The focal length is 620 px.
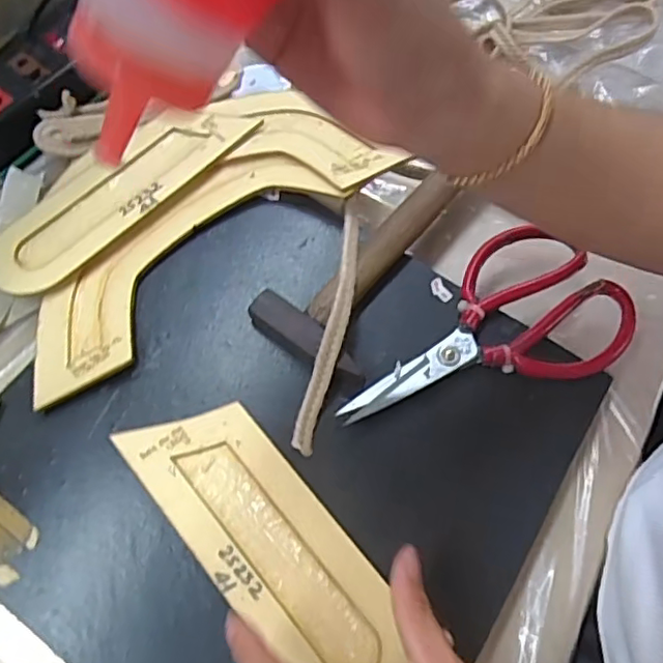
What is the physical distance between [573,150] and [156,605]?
304 millimetres

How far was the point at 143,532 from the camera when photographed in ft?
1.13

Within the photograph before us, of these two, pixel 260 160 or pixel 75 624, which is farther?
pixel 260 160

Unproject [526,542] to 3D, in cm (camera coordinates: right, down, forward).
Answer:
(11.5, 12.4, 36.5)

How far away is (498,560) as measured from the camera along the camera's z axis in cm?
36.0

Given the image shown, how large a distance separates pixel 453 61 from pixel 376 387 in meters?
0.21

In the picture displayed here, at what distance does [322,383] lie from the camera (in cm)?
36.4

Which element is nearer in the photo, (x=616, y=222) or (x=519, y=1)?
(x=616, y=222)

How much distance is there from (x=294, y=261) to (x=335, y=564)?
0.622 feet

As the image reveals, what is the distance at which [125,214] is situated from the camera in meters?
0.41

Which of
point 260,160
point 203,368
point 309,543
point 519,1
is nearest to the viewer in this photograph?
point 309,543

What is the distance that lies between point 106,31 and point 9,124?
32.4cm

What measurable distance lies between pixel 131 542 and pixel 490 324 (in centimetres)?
24.7

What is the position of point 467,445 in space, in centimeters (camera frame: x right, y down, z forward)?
(8.3, 7.0, 37.7)

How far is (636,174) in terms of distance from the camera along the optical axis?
0.29 m

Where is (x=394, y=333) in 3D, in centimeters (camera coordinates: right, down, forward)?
(4.0, 0.1, 39.5)

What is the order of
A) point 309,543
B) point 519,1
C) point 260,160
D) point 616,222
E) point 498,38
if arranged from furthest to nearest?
point 519,1 → point 498,38 → point 260,160 → point 309,543 → point 616,222

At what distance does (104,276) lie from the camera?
0.40m

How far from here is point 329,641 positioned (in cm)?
32.0

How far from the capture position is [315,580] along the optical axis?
33.3 cm

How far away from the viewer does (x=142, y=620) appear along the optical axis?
0.33 metres

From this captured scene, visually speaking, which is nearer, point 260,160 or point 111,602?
point 111,602

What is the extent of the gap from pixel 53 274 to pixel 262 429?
0.17 metres
